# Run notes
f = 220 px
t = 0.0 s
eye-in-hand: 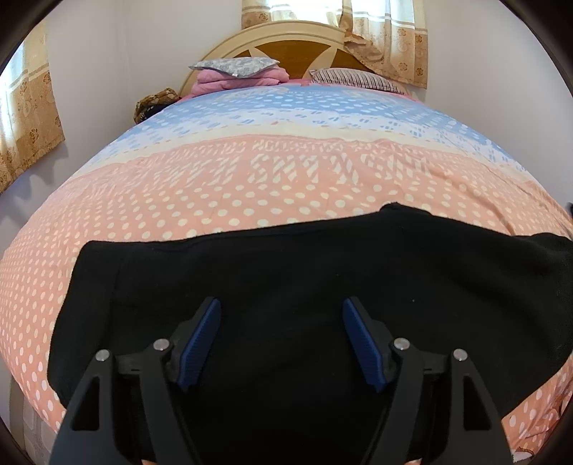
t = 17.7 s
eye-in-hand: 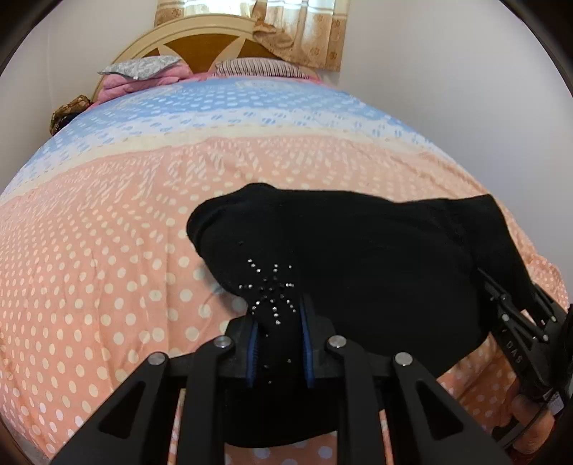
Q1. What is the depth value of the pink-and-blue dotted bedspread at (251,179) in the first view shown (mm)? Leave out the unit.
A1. 231

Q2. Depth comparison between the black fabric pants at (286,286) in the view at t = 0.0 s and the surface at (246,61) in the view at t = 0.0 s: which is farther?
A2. surface at (246,61) in the view at t = 0.0 s

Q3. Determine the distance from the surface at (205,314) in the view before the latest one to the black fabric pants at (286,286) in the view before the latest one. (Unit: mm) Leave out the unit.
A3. 46

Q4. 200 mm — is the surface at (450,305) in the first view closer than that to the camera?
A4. yes

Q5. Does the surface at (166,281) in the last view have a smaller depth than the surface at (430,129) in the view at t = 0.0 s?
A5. yes

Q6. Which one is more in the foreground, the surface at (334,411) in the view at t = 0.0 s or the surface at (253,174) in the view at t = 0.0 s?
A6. surface at (334,411) in the view at t = 0.0 s

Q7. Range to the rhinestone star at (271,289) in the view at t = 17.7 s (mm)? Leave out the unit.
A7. 102

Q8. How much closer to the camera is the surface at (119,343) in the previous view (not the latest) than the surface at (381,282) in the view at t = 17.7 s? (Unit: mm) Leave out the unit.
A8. 35

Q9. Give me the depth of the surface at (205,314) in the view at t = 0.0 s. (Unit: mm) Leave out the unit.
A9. 92

